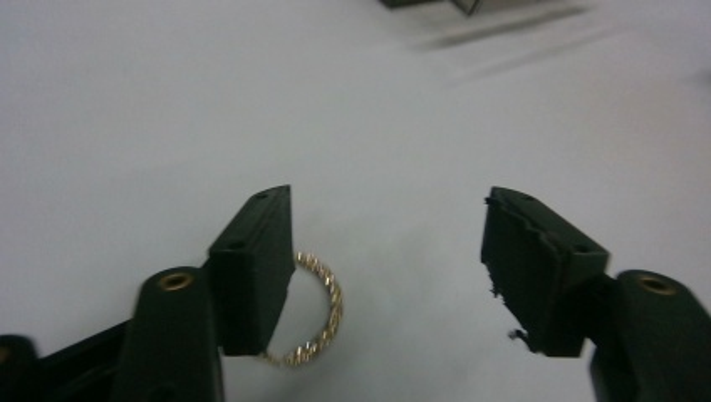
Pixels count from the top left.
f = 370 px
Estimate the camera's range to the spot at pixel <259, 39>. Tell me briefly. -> From the viewpoint of this photo, the spot at pixel <259, 39> is 24.3cm away.
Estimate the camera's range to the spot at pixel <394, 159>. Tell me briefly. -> From the viewpoint of this photo, the spot at pixel <394, 159> is 20.3cm away.
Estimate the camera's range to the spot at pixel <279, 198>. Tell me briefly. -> From the viewpoint of this photo, the spot at pixel <279, 198> is 9.5cm away.
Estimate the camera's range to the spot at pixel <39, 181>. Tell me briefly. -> From the viewpoint of this photo, the spot at pixel <39, 181> is 15.6cm away.
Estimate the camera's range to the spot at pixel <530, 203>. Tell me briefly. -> From the viewpoint of this photo, the spot at pixel <530, 203> is 9.4cm away.
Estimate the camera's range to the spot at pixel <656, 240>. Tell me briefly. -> From the viewpoint of this photo, the spot at pixel <656, 240> is 20.7cm away.
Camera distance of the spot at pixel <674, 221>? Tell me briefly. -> Relative to the camera, the spot at pixel <674, 221> sits at a depth of 21.8cm.
